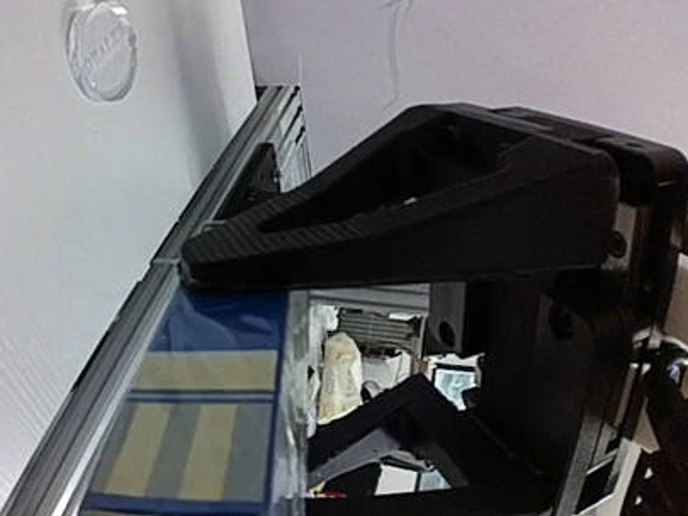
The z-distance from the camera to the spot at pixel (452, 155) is 0.137 m.
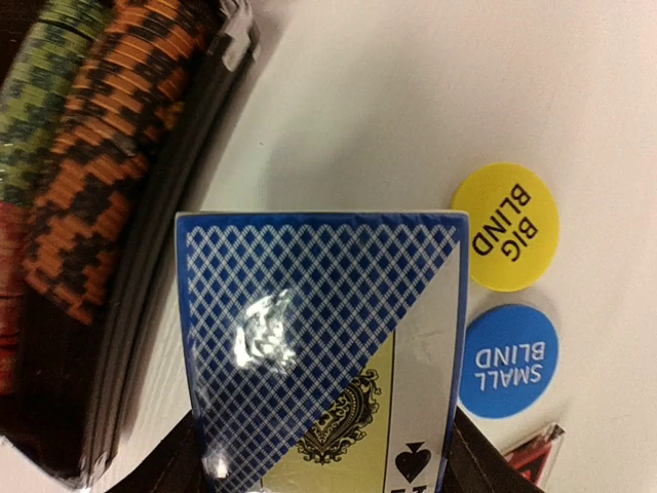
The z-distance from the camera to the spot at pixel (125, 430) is 0.136 m.
